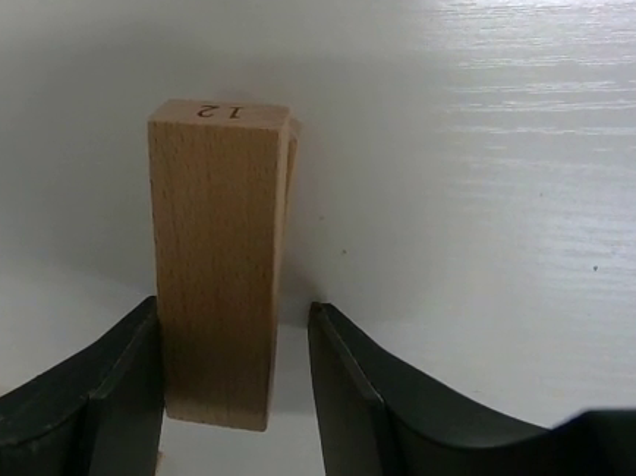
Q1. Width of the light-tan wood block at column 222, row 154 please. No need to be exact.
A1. I'd say 1 inch.

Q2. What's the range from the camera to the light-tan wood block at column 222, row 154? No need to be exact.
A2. It's about 4 inches away.

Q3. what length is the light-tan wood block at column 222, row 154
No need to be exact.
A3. Estimated 3 inches.

